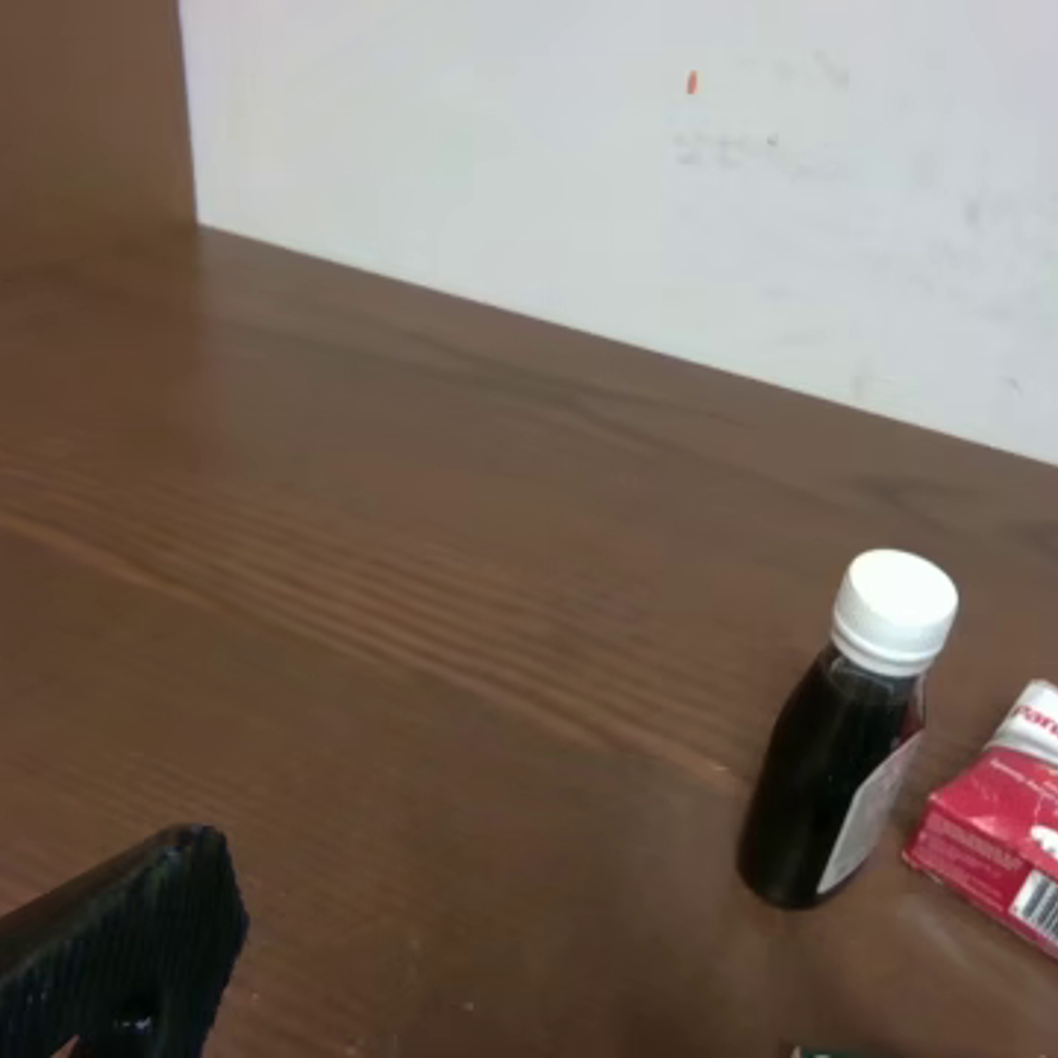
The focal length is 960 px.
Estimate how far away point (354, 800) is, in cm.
29.9
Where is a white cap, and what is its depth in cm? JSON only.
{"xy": [891, 615], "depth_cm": 23.9}
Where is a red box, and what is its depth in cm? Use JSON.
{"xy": [1035, 833], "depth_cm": 28.6}
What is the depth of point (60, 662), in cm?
32.7
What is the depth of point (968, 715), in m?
0.38
